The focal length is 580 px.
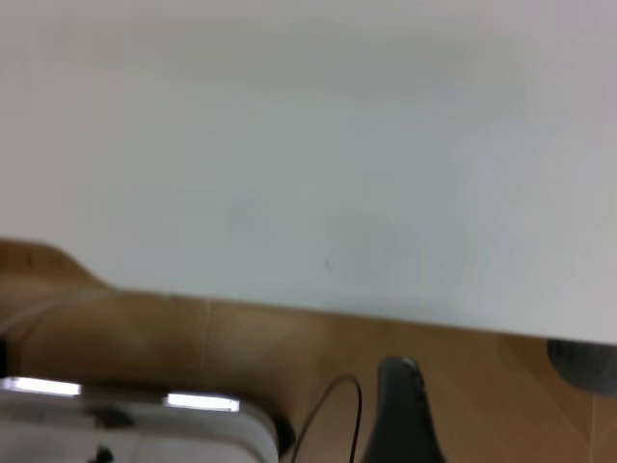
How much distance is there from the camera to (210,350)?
581 mm

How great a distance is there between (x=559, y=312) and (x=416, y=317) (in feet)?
0.331

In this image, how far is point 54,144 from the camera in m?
0.416

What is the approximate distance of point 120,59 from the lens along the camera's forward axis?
0.421 metres

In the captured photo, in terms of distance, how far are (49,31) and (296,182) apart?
20.5 centimetres

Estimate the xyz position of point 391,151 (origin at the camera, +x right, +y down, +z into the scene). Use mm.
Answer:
(64, -61, 423)

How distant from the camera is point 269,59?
1.393 feet

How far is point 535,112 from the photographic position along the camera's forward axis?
0.428 metres

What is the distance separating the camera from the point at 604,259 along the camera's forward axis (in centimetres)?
42.2

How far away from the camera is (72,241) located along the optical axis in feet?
1.355

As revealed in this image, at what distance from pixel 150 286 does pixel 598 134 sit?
13.32 inches

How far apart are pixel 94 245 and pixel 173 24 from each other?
167 millimetres

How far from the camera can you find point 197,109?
1.381ft

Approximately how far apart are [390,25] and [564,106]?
0.139m

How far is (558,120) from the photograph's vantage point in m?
0.428

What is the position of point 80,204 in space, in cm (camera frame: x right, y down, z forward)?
(-15.6, -2.3, 41.5)

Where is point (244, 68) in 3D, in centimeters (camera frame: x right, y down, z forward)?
(-4.2, -12.2, 42.4)

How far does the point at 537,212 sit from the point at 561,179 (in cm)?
3.0
